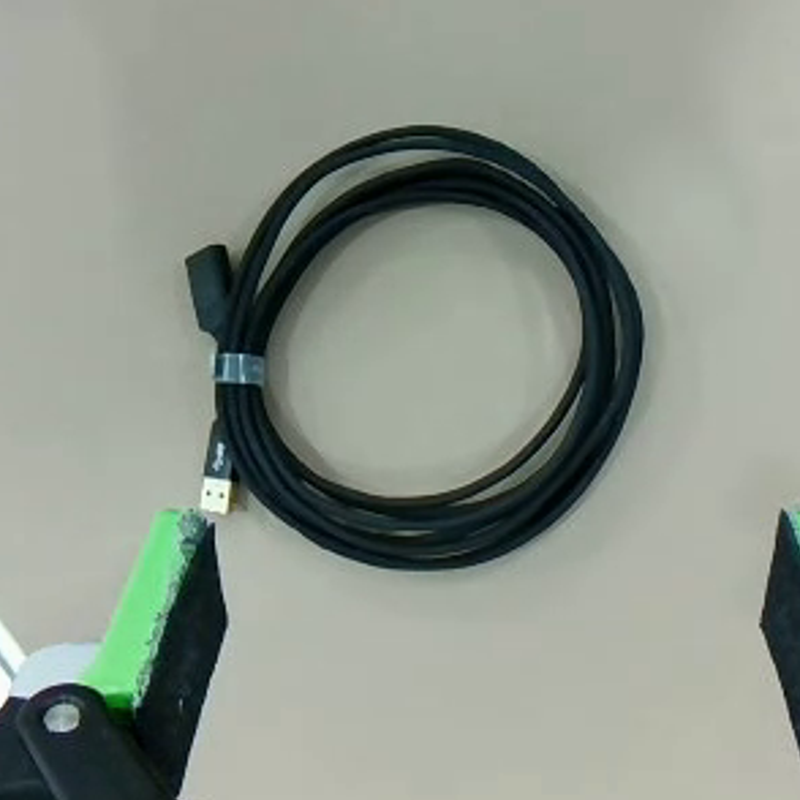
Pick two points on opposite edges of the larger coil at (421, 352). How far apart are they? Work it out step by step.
Physical size: about 15.5 cm
Endpoints: (244, 489), (591, 222)
Size in pixels = sqrt((591 - 244)^2 + (489 - 222)^2) = 438 px
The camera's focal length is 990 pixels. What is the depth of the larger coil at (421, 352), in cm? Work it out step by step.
Distance = focal length * physical size / size in pixels = 990 * 15.5 / 438 = 35.0 cm
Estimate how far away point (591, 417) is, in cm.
33.2
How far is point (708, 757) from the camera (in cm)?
31.6
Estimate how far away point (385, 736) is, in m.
0.335
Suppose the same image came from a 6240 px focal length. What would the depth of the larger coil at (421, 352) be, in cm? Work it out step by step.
Distance = focal length * physical size / size in pixels = 6240 * 15.5 / 438 = 220.8 cm
